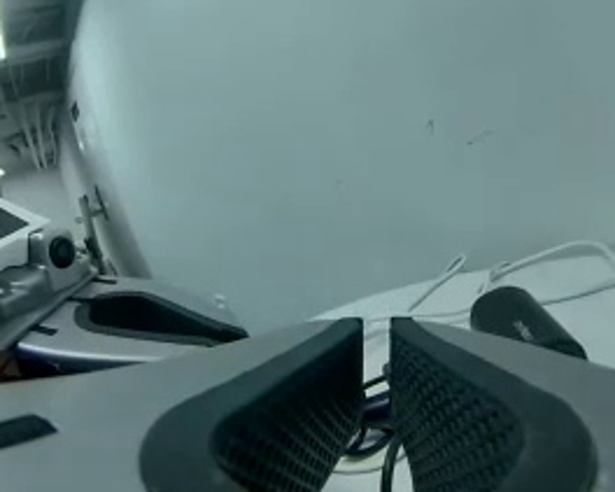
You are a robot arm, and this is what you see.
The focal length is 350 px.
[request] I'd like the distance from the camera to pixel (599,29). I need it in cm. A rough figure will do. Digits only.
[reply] 25
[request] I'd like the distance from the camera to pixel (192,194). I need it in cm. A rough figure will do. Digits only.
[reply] 135
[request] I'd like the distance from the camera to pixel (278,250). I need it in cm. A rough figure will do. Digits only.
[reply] 102
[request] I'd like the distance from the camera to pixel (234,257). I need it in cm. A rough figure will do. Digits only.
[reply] 129
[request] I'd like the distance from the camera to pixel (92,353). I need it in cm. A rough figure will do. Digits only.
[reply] 16
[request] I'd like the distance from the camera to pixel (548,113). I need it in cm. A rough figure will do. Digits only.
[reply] 34
